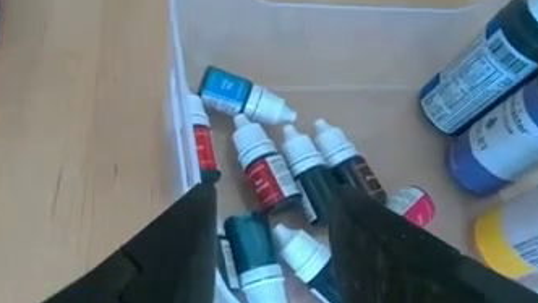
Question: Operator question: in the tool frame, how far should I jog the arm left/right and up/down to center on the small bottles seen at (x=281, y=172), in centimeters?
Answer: Shift 1.4 centimeters to the right and 4.2 centimeters down.

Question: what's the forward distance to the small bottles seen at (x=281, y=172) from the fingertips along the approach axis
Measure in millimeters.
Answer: 116 millimeters along the approach axis.

